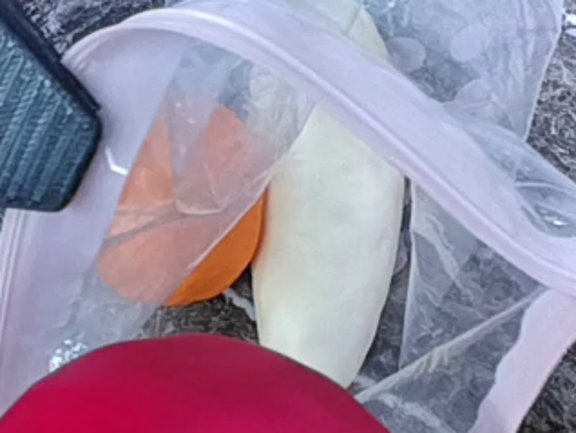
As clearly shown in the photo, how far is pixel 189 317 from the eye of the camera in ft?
0.889

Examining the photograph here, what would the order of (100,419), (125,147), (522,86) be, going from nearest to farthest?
1. (100,419)
2. (125,147)
3. (522,86)

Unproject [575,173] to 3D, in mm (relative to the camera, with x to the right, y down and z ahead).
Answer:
(143, -23, 287)

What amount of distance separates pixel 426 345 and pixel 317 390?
170 millimetres

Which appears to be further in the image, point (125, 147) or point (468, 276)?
point (468, 276)

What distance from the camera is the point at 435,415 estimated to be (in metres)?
0.225

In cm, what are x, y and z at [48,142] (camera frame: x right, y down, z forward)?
(-3.2, -1.0, 7.9)

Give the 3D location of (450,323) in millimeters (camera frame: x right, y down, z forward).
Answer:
(65, 41, 240)

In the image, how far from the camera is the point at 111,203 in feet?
0.289

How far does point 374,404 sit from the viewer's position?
0.752 ft

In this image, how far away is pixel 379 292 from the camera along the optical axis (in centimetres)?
22.9

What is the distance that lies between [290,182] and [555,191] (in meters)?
0.136

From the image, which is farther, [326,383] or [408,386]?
[408,386]

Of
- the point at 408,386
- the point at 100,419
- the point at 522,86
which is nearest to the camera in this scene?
the point at 100,419

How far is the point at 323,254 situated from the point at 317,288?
1.3 cm

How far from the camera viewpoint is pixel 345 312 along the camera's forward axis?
0.721 ft

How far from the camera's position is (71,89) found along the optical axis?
7.9cm

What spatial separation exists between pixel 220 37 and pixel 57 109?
24 millimetres

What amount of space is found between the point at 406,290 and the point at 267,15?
0.598ft

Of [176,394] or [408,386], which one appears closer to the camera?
[176,394]

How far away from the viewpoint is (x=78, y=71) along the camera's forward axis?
0.082 m

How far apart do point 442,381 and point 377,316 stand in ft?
0.121

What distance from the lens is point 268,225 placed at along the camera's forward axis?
0.756 feet
